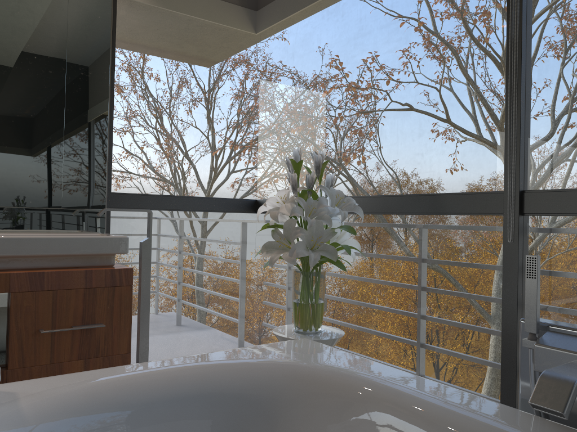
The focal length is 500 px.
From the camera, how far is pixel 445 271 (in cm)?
1393

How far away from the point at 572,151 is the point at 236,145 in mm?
9073

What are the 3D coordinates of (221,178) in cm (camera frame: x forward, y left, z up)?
(594, 79, 39)

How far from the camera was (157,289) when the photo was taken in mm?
8605

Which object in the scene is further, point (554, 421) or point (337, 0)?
point (337, 0)

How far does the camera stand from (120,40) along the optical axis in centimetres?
851

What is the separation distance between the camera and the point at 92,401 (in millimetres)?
1285

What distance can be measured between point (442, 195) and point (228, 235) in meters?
3.96

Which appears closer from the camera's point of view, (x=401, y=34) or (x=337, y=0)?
(x=401, y=34)

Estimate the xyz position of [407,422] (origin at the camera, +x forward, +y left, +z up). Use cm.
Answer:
(126, -30, -53)

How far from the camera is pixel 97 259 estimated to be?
7.77 feet

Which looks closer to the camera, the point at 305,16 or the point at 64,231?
the point at 64,231

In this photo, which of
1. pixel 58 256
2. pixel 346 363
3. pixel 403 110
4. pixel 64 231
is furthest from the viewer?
pixel 403 110

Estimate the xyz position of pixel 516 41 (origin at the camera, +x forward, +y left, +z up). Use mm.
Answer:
(1856, -847, 629)

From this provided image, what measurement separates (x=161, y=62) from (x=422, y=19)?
2.94m

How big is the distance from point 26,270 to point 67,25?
4.35ft

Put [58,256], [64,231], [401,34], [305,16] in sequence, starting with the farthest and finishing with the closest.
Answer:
[305,16]
[401,34]
[64,231]
[58,256]

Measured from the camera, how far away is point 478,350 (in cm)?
3262

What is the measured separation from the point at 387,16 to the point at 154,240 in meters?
3.24

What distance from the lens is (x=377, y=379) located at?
1428mm

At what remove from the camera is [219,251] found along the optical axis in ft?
18.7

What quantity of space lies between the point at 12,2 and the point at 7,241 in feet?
4.01

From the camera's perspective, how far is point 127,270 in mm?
2342
